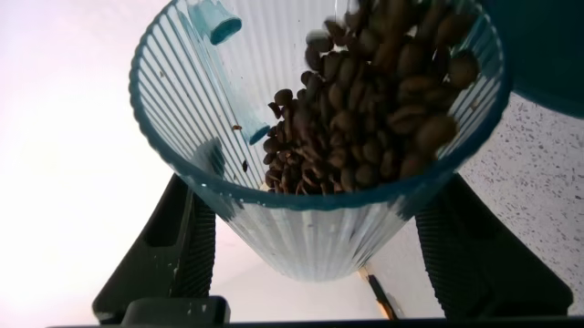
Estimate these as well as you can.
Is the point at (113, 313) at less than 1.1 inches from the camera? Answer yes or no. No
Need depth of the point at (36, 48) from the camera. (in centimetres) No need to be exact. 38 centimetres
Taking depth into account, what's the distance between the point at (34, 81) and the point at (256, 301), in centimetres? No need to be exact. 93 centimetres
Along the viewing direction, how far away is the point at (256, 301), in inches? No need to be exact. 42 inches
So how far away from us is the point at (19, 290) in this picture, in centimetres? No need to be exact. 74 centimetres
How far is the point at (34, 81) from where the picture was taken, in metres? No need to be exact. 0.41 metres
